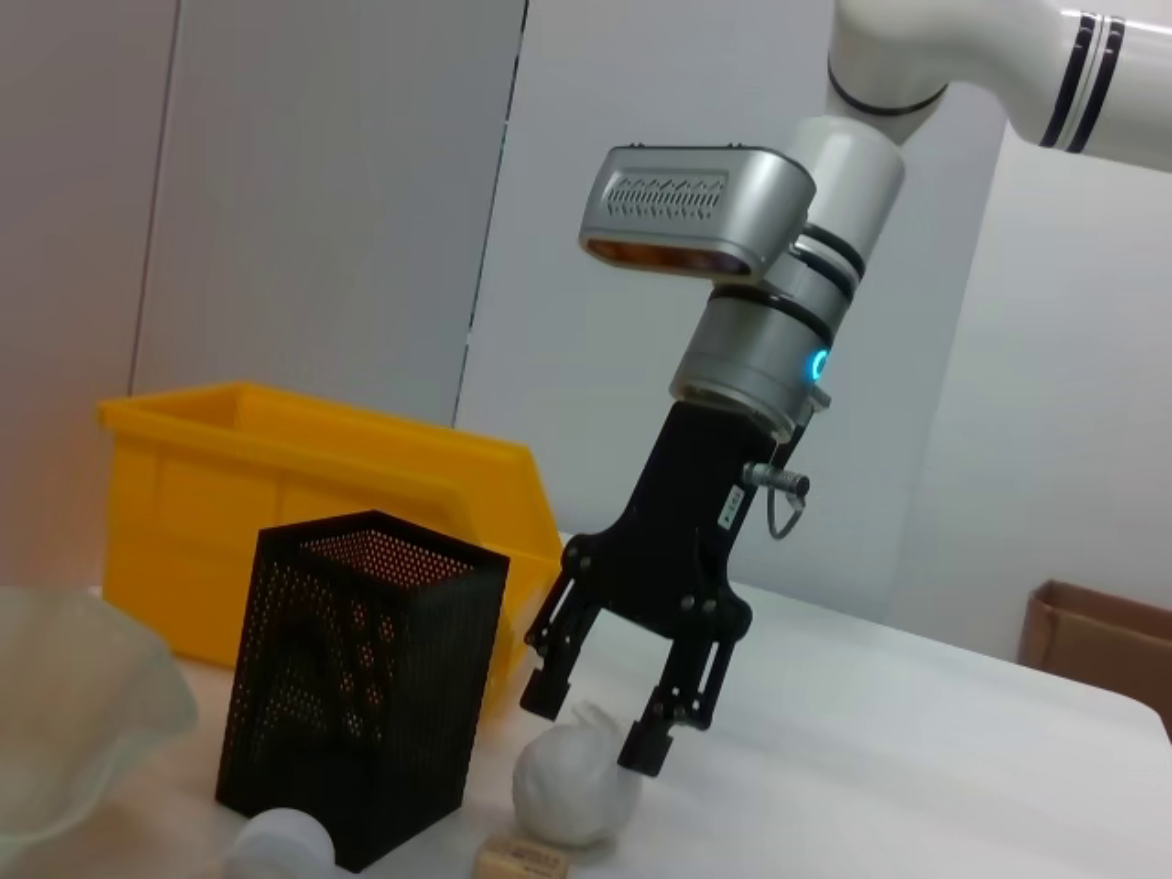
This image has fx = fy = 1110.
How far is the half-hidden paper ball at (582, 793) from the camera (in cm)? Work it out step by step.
Physical size ≈ 5.0 cm
Opposite edges: (539, 736), (616, 837)
Size in pixels = √((616 − 539)² + (837 − 736)²) = 127 px
Depth = focal length × physical size / size in pixels = 1110 × 5.0 / 127 = 43.7 cm
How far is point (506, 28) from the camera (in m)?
0.94
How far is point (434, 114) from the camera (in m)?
0.87
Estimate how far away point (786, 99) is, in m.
0.90
